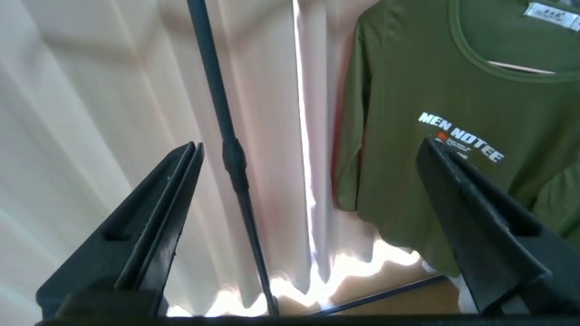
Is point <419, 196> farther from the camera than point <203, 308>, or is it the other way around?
point <203, 308>
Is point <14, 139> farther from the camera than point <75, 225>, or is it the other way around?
point <75, 225>
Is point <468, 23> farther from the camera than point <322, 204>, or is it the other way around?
point <322, 204>
